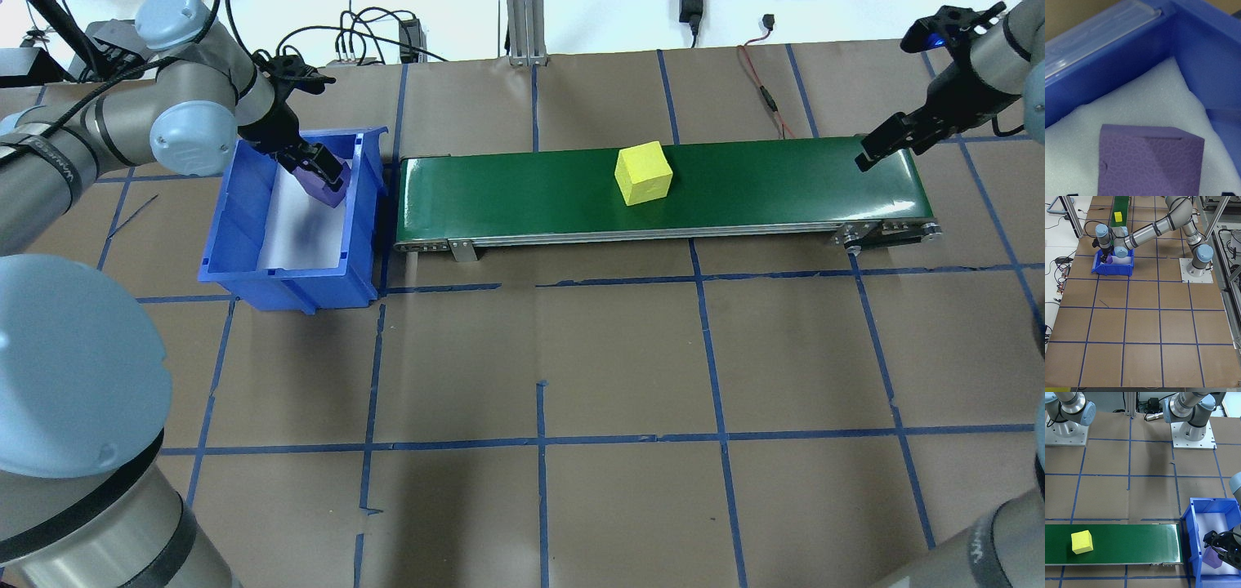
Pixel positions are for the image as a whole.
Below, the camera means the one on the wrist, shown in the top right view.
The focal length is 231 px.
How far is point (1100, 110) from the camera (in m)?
0.183
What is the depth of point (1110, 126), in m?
0.167
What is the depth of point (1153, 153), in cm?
12.7
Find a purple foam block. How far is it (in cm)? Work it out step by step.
Position in the image: (1146, 180)
Edges: (1098, 179), (1199, 185)
Size in the image = √((1199 − 1098)² + (185 − 179)²) = 101 px
Real size ≈ 5.6 cm
Distance from the camera = focal length × real size ÷ size in the image = 231 × 5.6 ÷ 101 = 12.8 cm
